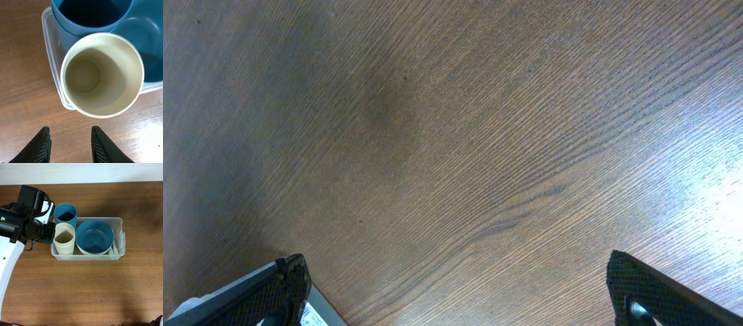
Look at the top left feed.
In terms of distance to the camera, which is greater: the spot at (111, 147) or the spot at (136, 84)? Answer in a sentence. Between the spot at (136, 84) and the spot at (111, 147), the one that lies farther from the camera is the spot at (136, 84).
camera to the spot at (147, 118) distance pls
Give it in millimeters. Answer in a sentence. Relative to the camera, the spot at (147, 118) sits at a depth of 385 mm.
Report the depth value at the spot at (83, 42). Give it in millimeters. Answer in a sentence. In this image, the depth of the spot at (83, 42) is roughly 164 mm.
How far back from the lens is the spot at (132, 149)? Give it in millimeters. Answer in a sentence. From the viewpoint of this photo, the spot at (132, 149) is 384 mm away.
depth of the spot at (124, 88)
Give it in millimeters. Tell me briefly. The depth of the spot at (124, 88) is 193 mm.
